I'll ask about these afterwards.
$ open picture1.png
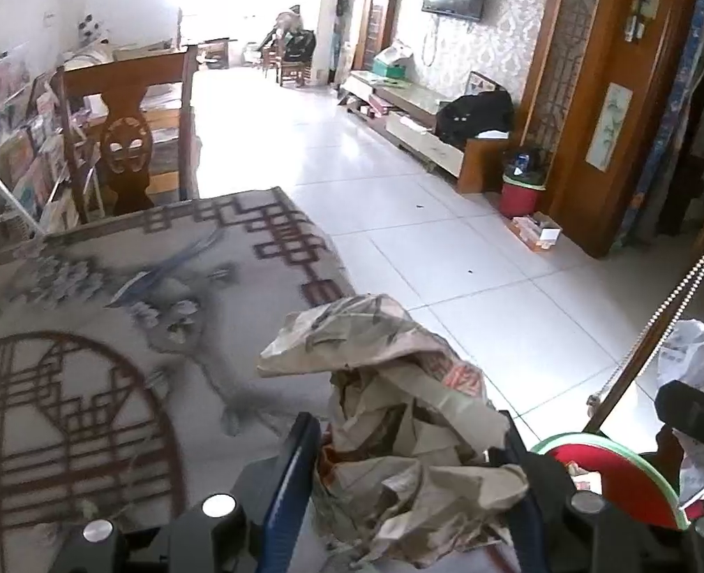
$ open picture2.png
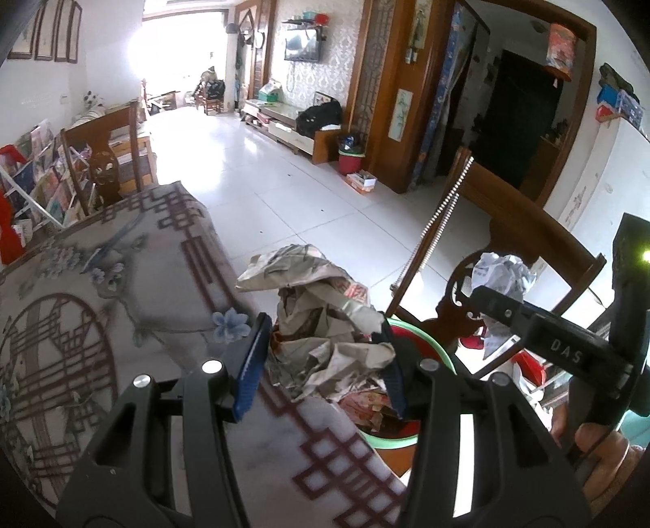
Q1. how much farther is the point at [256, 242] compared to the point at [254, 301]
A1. Looks like 1.12 m.

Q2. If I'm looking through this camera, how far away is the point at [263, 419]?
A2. I'd say 0.23 m.

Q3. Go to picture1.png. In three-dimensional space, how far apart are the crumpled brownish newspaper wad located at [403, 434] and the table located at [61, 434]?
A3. Straight line: 0.37 m.

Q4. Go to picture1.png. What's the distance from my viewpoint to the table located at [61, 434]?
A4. Its depth is about 0.31 m.

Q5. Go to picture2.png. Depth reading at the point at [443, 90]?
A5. It's 1.47 m away.

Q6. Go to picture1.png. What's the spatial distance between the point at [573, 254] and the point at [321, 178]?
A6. 1.46 m

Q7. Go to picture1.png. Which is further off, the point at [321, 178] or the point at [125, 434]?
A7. Farther: the point at [321, 178]

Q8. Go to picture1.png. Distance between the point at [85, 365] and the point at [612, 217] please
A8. Roughly 2.22 m in a straight line.

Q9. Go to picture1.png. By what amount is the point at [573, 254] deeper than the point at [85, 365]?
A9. About 1.67 m further away.

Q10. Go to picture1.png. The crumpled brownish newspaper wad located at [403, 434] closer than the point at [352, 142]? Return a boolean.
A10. True

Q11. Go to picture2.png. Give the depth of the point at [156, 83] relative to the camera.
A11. Around 2.92 m.

